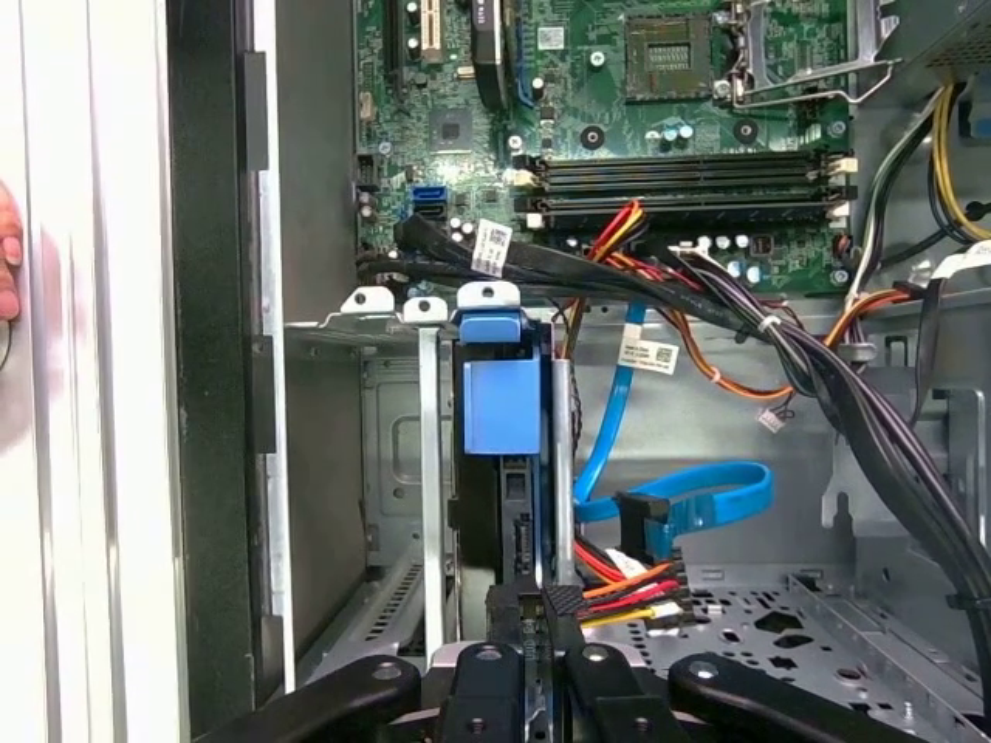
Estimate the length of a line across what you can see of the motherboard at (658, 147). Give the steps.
Actual size: about 24.3 cm
Edge pixels: (358, 147), (849, 147)
Size in the image = 849 - 358 = 491 px
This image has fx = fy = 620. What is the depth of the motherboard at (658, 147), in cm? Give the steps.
Depth = focal length * actual size / size in the image = 620 * 24.3 / 491 = 30.7 cm
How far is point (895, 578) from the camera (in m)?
0.27
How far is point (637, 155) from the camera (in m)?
0.30
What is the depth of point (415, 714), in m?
0.10
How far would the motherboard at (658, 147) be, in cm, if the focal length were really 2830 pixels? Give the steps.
Depth = focal length * actual size / size in the image = 2830 * 24.3 / 491 = 140.1 cm
